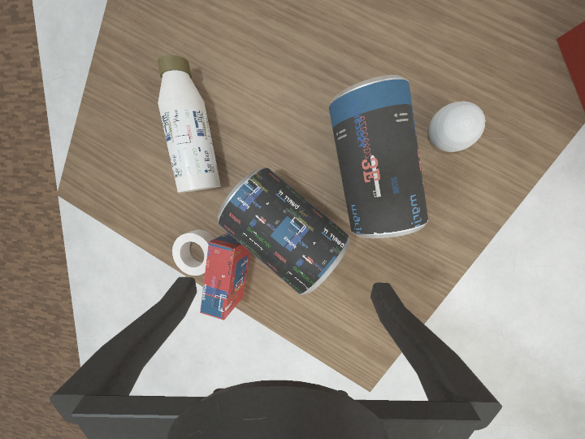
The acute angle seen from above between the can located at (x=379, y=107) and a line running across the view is 78 degrees.
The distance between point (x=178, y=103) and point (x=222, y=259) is 16 cm.
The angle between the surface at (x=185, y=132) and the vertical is 63 degrees.
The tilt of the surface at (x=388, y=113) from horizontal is 16 degrees.
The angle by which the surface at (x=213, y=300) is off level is 0 degrees.
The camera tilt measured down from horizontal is 75 degrees.
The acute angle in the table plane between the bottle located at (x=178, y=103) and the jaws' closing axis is 79 degrees.
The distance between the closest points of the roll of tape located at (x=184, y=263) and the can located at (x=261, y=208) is 4 cm.
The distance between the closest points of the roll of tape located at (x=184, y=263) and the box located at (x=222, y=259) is 1 cm.
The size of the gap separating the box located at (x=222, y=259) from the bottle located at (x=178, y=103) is 5 cm.
